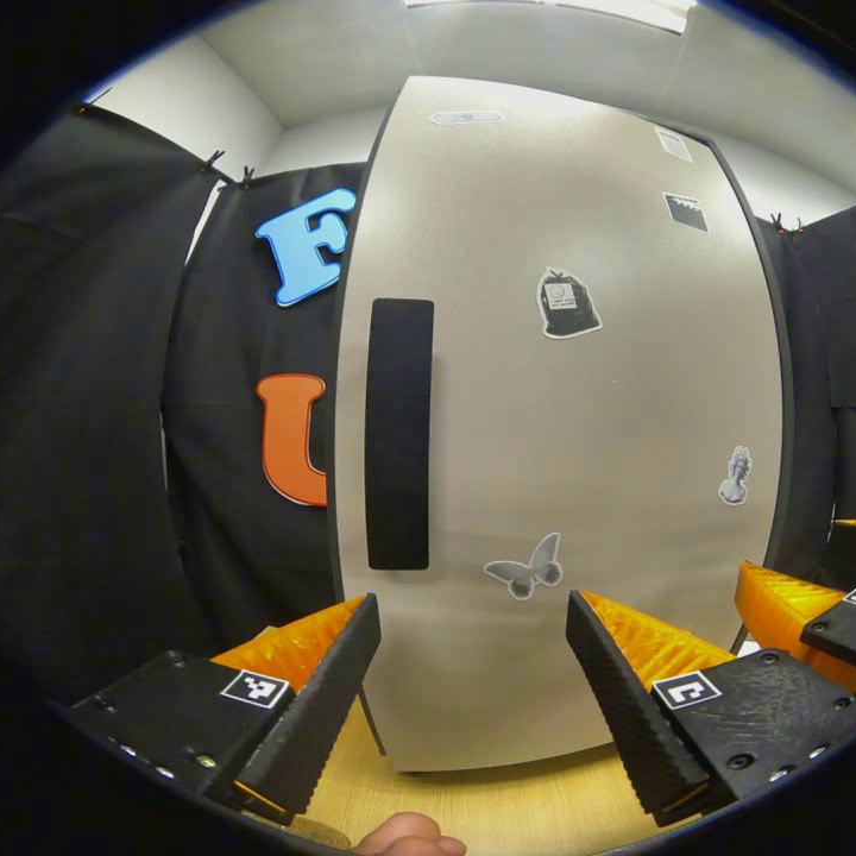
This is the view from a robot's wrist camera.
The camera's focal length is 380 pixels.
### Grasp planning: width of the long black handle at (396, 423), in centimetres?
About 3.8 centimetres

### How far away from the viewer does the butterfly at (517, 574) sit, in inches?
About 9.5 inches

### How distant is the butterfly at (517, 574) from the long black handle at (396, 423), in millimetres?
About 140 millimetres

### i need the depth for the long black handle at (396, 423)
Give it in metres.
About 0.221 metres

